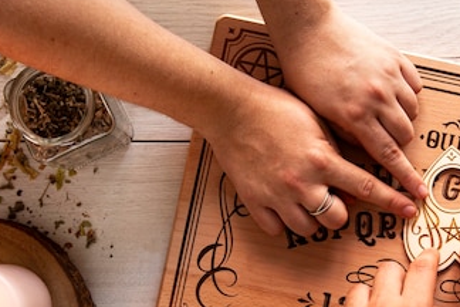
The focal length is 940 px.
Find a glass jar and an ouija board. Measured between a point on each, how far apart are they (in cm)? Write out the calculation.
Glass jar: pixel (64, 120), depth ≈ 66.9 cm
Ouija board: pixel (301, 277), depth ≈ 68.3 cm
Gap across the image ≈ 20.3 cm
Depth gap = 68.3 - 66.9 = 1.4 cm
Total distance = √(gap across the image² + depth gap²) = √(20.3² + 1.4²) = 20.3 cm
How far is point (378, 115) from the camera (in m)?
0.66
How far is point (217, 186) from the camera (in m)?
0.69
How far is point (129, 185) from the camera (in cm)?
71.4
